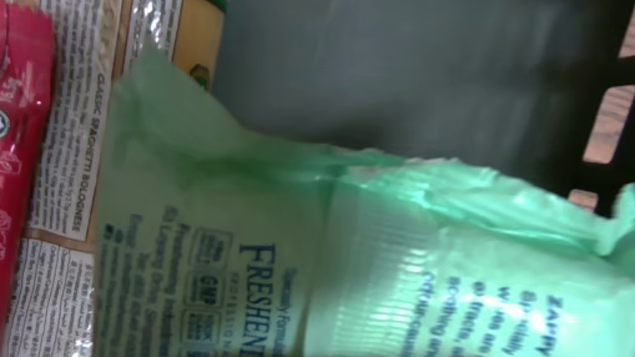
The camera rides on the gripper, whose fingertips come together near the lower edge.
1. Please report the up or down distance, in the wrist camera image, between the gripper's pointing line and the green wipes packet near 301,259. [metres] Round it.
0.04 m up
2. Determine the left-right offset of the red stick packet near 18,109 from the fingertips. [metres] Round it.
0.09 m left
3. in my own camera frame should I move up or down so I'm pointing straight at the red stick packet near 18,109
Up
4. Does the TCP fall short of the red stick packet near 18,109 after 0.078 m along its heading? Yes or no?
No
